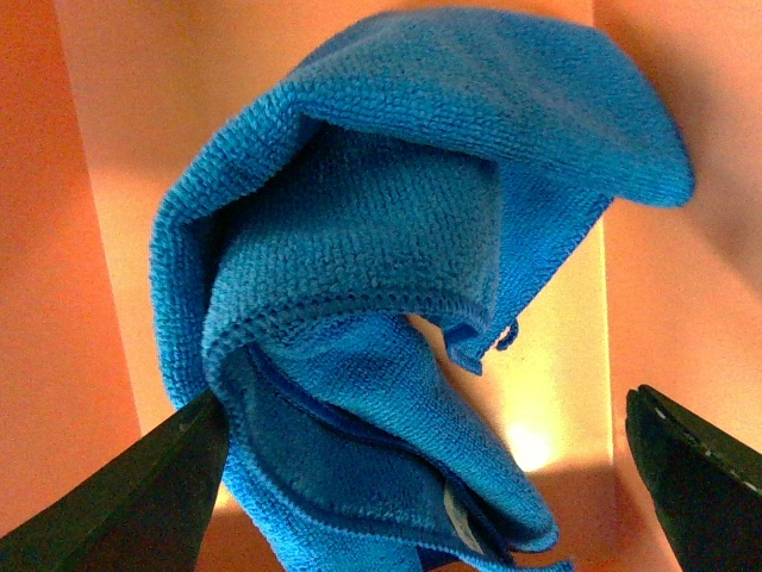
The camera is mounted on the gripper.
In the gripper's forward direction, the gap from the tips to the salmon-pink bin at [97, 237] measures 4.7 inches.
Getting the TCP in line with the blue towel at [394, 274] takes 0.2 inches to the left and 1.2 inches up.
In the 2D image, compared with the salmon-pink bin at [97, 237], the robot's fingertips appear lower.
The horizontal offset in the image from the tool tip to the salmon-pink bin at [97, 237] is 5.4 inches to the left.
